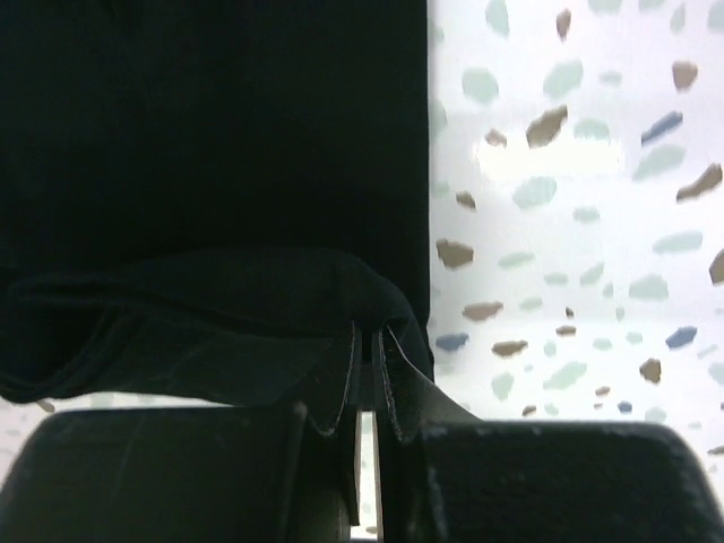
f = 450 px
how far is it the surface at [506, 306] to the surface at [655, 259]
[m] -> Approximately 0.073m
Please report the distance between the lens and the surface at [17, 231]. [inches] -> Approximately 8.8in
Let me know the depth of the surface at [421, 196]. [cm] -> Approximately 19.9cm
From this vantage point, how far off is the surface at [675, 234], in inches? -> Approximately 8.1in
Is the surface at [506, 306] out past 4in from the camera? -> Yes
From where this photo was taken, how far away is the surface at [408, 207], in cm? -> Approximately 20.0cm
